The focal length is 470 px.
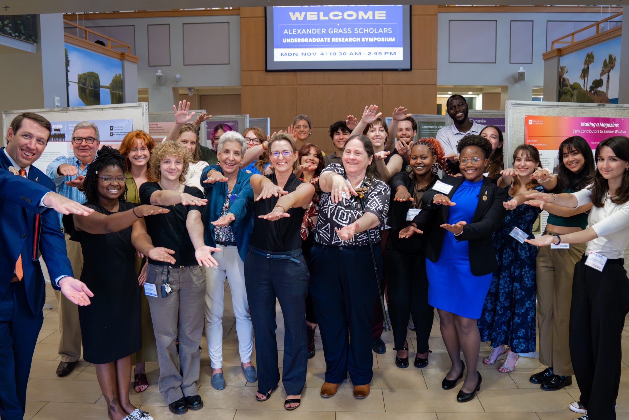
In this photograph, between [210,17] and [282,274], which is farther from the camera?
[210,17]

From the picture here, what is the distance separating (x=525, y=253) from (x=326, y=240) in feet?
5.03

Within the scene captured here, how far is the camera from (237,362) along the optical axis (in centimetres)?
376

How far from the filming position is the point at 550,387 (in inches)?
130

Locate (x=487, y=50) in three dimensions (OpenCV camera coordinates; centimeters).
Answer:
(501, -462, 1371)

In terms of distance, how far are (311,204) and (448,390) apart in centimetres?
164

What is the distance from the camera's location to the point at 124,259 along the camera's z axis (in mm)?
2694

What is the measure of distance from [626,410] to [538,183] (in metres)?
1.58

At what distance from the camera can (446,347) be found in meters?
3.46

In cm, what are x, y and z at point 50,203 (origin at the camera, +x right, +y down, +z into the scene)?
(-112, -3, 197)

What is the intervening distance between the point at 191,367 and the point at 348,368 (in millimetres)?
1070

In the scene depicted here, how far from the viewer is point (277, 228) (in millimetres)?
2891

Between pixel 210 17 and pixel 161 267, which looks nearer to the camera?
pixel 161 267

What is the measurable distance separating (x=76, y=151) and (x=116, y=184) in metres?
1.19

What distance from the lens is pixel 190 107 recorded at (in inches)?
633

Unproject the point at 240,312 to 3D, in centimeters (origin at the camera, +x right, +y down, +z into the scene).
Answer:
(-54, 75, 340)

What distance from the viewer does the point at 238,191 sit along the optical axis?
121 inches

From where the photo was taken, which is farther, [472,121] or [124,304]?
[472,121]

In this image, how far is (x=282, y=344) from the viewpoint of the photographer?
4214mm

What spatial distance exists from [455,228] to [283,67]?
8.71m

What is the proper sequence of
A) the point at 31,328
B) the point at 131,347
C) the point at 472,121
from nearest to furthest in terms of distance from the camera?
the point at 31,328 → the point at 131,347 → the point at 472,121

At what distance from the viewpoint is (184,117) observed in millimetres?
3942

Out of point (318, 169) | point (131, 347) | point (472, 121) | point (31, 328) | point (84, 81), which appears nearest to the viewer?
point (31, 328)
